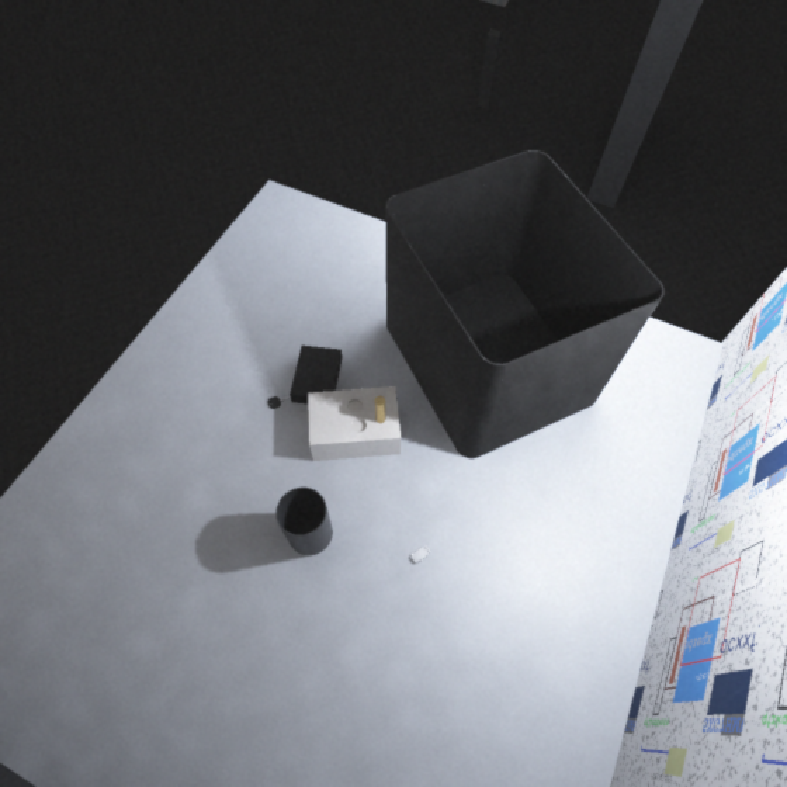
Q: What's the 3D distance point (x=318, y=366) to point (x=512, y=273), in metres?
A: 0.485
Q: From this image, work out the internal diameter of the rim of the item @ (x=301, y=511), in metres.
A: 0.076
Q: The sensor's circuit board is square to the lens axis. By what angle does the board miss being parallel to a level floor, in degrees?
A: 29
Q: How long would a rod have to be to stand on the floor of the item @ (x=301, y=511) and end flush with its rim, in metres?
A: 0.118
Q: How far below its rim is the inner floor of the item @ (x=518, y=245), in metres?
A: 0.329
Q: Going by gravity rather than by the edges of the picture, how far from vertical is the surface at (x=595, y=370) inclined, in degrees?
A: 0
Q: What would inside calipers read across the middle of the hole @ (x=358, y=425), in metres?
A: 0.030
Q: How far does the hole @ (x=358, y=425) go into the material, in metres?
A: 0.010
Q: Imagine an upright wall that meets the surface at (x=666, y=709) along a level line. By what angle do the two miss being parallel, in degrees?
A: 0
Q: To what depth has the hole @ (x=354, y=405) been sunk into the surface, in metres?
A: 0.009
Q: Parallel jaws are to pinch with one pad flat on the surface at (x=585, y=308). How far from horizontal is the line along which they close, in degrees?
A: 0
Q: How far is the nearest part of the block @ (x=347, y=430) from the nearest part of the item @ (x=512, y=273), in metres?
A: 0.063
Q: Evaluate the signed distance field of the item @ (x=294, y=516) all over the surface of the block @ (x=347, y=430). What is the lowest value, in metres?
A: 0.097
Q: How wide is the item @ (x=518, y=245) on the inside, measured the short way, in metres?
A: 0.309
